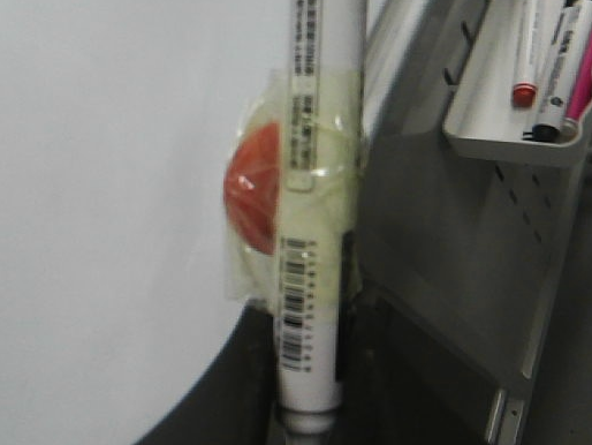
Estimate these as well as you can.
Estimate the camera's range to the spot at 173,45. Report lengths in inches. 8.3in.
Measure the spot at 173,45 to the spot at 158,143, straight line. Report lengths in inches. 1.5in.
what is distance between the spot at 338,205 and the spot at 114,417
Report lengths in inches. 5.2in.
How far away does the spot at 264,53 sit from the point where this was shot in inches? 8.6in.
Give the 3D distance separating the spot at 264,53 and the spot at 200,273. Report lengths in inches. 3.5in.
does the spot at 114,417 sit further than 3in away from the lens Yes.
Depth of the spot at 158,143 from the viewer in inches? 8.0in.
